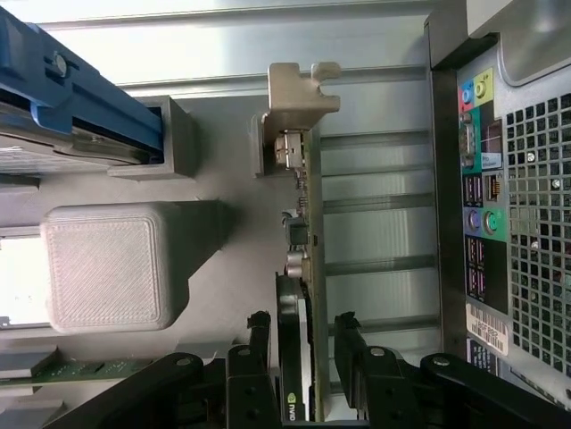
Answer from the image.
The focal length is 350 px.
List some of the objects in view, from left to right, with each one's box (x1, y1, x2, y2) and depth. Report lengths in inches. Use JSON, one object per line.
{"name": "green circuit board", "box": [0, 359, 153, 389], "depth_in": 7.9}
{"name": "white plastic box", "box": [41, 201, 219, 333], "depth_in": 2.9}

